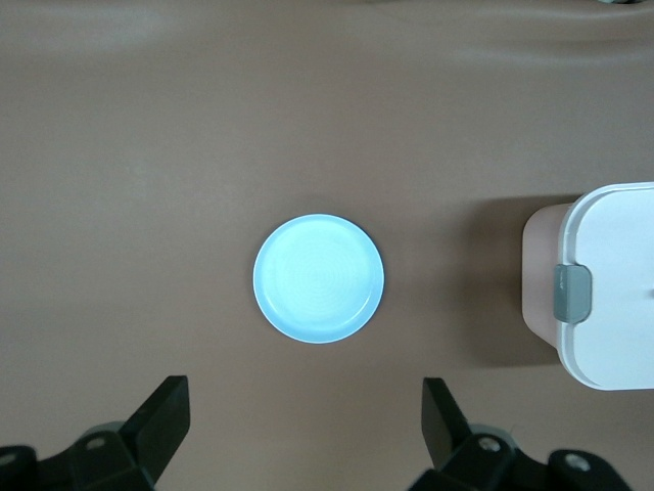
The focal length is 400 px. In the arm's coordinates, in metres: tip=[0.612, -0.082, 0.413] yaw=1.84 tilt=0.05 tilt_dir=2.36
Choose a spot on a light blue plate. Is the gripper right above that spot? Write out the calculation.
Light blue plate: pixel (319, 268)
Going straight down, the gripper lands at: (311, 275)
Gap right in the image ≈ 0.011 m
Gap up in the image ≈ 0.009 m
Image right, in the arm's axes = (cos(yaw), sin(yaw)) = (cos(1.84), sin(1.84)) = (-0.266, 0.964)
Image up, in the arm's axes = (-sin(yaw), cos(yaw)) = (-0.964, -0.266)
Move = gap right · image right + gap up · image up = 0.011 · (-0.266, 0.964) + 0.009 · (-0.964, -0.266) = (-0.012, 0.008) m
New position = tip + move = (0.612, -0.082) + (-0.012, 0.008) = (0.600, -0.074) m
Distance to move = √((-0.012)² + 0.008²) = 0.014 m
Lined up (within 0.02 m)? 0.014 < 0.02, so yes
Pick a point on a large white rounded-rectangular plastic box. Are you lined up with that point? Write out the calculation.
Large white rounded-rectangular plastic box: pixel (587, 248)
Going straight down, the gripper lands at: (311, 275)
Gap right in the image ≈ 0.304 m
Gap up in the image ≈ 0.043 m
Image right, in the arm's axes = (cos(yaw), sin(yaw)) = (cos(1.84), sin(1.84)) = (-0.266, 0.964)
Image up, in the arm's axes = (-sin(yaw), cos(yaw)) = (-0.964, -0.266)
Move = gap right · image right + gap up · image up = 0.304 · (-0.266, 0.964) + 0.043 · (-0.964, -0.266) = (-0.122, 0.282) m
New position = tip + move = (0.612, -0.082) + (-0.122, 0.282) = (0.490, 0.200) m
Distance to move = √((-0.122)² + 0.282²) = 0.307 m
Lined up (within 0.02 m)? 0.307 ≥ 0.02, so no
